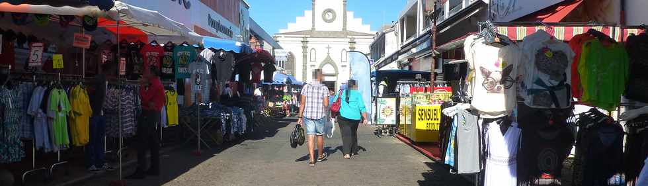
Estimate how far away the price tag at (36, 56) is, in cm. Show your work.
Edge pixels: (37, 42), (35, 66)
Real size ~ 32.8 cm
Apparent size = sqrt((37 - 35)**2 + (66 - 42)**2) = 24 px
Focal length ~ 510 px
Depth = focal length * real size / apparent size = 510 * 32.8 / 24 = 697.0 cm
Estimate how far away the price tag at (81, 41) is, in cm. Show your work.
Edge pixels: (73, 38), (90, 41)
Real size ~ 26.1 cm
Apparent size = sqrt((90 - 73)**2 + (41 - 38)**2) = 17 px
Depth = focal length * real size / apparent size = 510 * 26.1 / 17 = 783.0 cm
